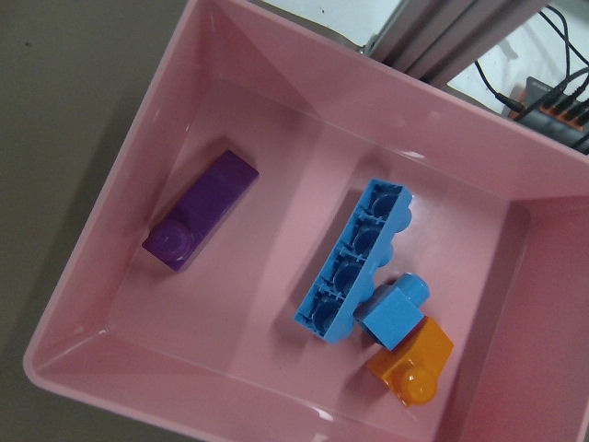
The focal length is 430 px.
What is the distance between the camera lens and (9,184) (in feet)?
1.049

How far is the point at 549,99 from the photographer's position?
0.475 metres

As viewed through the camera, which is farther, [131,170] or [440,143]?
[440,143]

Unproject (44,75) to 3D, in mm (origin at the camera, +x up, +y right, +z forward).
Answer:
(115, -194, 330)

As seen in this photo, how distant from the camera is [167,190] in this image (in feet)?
1.104

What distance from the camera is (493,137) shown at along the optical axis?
0.291m

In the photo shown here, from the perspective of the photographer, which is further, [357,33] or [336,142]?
[357,33]

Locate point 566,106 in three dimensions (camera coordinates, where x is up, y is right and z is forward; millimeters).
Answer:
(130, 301, 473)

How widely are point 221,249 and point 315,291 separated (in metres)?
0.081

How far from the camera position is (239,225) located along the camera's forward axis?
0.341 m

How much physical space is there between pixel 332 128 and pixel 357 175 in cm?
4.5

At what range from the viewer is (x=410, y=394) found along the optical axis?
29.5 cm

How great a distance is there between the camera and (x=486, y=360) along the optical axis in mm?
363

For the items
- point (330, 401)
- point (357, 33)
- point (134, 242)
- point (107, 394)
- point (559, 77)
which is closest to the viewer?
point (107, 394)

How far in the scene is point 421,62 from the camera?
0.313m

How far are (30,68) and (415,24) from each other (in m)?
0.287

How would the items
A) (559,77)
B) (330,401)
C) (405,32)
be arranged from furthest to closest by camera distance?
(559,77) → (330,401) → (405,32)

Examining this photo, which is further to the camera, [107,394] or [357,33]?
[357,33]

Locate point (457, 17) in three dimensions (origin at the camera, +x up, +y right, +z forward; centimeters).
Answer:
(12.3, 9.8, 25.6)

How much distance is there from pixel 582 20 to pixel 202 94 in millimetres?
501

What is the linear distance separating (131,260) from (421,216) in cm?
23.8

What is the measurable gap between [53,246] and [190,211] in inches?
4.34

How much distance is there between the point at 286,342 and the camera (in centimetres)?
34.0
